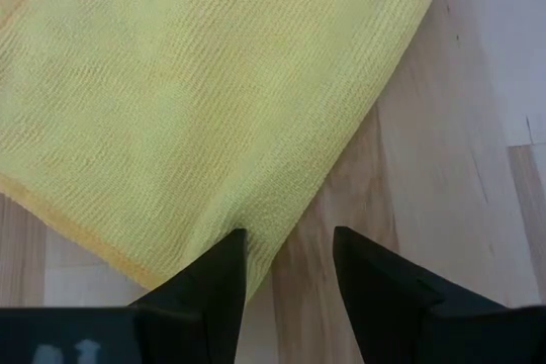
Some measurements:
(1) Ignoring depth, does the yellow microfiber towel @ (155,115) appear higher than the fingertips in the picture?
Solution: yes
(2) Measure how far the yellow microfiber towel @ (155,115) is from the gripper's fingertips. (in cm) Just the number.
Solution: 6.8
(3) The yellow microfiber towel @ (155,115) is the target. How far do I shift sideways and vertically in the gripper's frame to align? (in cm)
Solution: left by 4.9, then up by 3.8
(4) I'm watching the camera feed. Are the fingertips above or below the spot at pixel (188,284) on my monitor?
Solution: above
